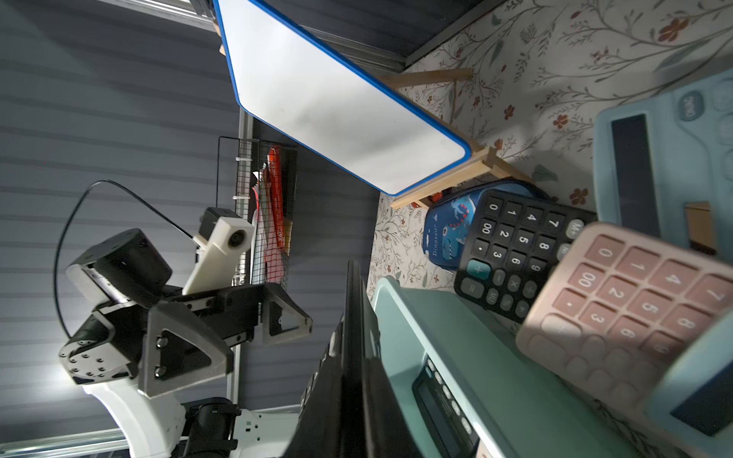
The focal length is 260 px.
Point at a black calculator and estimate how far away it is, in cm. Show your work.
Position in the image: (523, 233)
Opposite edges: (492, 310), (542, 200)
Size in the image = √((542 − 492)² + (310 − 200)²) = 121 px
Actual size ≈ 11.8 cm
Depth = focal length × actual size / size in the image = 260 × 11.8 / 121 = 25.4 cm
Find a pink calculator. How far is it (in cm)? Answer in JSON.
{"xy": [632, 296], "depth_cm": 17.0}
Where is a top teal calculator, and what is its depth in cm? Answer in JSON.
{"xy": [660, 178], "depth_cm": 18.7}
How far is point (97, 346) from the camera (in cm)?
25.6
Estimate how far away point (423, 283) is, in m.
0.509
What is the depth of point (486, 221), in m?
0.268
